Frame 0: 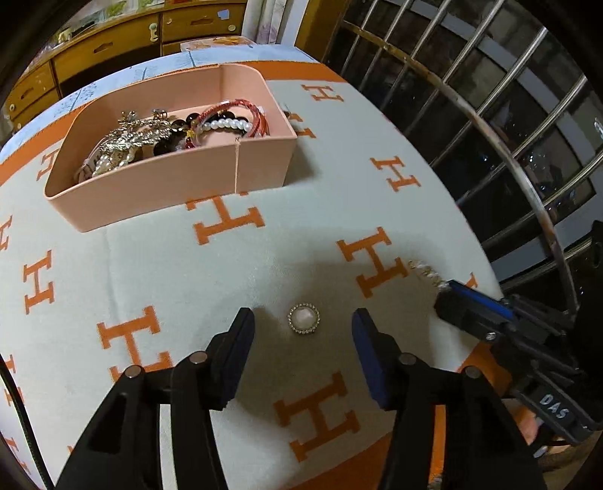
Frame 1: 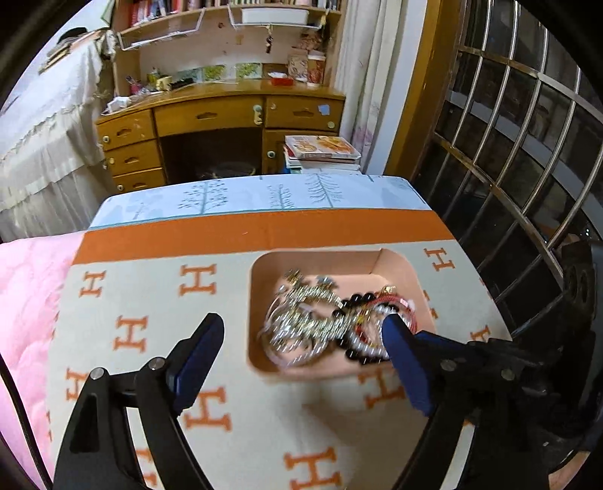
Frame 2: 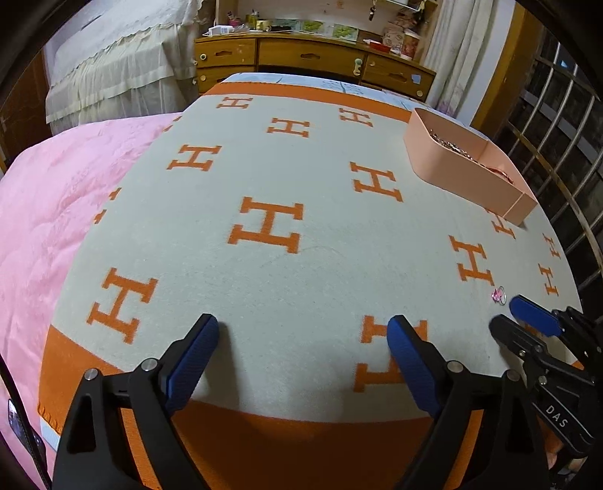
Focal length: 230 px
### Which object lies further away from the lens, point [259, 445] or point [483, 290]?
point [483, 290]

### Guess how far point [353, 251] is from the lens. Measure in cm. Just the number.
15

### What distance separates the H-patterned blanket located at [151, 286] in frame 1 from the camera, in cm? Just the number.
24

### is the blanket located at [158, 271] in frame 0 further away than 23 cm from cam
No

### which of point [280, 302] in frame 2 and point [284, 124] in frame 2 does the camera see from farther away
point [284, 124] in frame 2

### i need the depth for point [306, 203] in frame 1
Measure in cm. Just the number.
37

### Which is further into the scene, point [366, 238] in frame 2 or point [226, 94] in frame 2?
point [226, 94] in frame 2

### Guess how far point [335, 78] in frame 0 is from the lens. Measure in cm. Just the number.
28

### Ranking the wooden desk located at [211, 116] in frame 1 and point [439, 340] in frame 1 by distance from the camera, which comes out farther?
wooden desk located at [211, 116] in frame 1

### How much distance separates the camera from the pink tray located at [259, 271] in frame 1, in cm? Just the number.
23

